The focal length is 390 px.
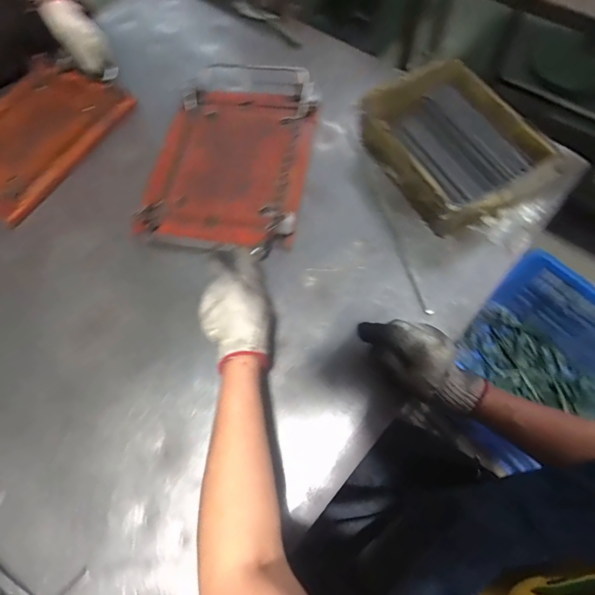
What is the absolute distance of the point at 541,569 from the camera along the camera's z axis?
0.791ft

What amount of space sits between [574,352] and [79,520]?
3.979 feet

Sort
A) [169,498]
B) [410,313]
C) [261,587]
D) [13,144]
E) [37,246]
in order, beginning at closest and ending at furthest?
1. [261,587]
2. [169,498]
3. [410,313]
4. [37,246]
5. [13,144]

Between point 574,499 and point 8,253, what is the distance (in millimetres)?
727

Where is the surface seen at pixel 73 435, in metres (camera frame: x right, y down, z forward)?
(-0.278, 0.171, 0.480)

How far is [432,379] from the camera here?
436 mm

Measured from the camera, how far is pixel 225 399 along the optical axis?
0.371 m

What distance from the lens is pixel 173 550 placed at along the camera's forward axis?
42.9 cm

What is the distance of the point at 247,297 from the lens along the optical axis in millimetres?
417

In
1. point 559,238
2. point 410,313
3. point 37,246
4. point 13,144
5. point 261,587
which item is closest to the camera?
point 261,587

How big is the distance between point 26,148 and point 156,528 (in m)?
0.656

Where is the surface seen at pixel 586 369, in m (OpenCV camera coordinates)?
(0.824, 0.206, 1.108)

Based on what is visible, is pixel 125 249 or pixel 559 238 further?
pixel 559 238

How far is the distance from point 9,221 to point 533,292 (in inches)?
47.57

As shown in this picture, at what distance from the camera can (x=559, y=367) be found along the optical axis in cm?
116.6

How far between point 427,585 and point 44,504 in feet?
1.371

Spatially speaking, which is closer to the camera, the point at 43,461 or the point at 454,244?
the point at 43,461

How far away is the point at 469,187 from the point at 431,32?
4.639ft

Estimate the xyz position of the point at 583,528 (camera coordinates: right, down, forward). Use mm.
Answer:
(187, 151, 253)

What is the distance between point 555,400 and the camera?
3.547 ft

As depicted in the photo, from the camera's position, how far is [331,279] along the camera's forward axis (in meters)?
0.553

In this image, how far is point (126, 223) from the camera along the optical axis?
61.4 centimetres
